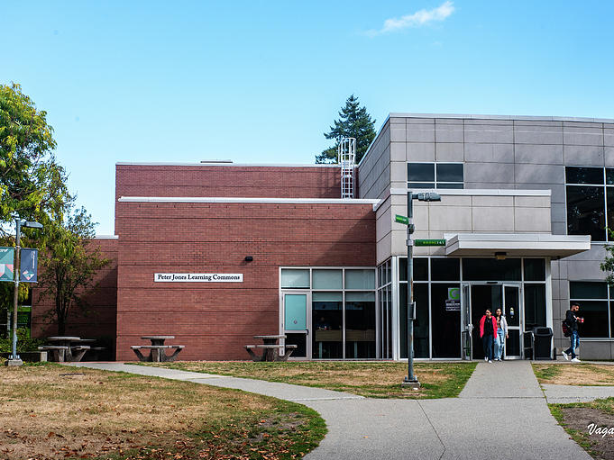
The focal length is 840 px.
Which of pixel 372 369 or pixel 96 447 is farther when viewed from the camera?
pixel 372 369

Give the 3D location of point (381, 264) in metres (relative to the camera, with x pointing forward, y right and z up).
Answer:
(28.39, 2.53, -1.16)

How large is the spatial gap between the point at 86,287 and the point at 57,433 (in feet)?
86.0

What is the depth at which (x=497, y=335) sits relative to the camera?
24.6m

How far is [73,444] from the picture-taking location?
9.69m

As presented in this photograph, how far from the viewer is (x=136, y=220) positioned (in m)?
29.5

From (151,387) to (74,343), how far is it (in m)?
17.3

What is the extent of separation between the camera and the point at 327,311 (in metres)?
29.2

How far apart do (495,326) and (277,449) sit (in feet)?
53.2

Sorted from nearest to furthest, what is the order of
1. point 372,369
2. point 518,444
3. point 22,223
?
point 518,444 < point 372,369 < point 22,223

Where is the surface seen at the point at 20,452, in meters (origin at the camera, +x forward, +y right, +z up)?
(9.06, -3.04, -2.36)

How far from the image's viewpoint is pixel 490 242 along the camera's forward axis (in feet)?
78.2

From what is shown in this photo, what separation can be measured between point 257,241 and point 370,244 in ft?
12.9

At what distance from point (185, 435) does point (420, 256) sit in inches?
634

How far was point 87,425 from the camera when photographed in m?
11.2

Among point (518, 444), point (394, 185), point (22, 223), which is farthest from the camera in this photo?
point (394, 185)

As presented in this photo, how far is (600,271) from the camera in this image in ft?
99.8

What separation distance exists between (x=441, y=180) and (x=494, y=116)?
10.1 feet

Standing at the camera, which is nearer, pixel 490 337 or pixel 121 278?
pixel 490 337

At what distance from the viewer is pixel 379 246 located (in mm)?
28628

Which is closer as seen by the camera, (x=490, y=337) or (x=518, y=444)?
(x=518, y=444)

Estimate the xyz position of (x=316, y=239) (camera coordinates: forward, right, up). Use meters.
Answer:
(29.37, 0.35, -0.31)

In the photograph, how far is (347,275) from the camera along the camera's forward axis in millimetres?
29329
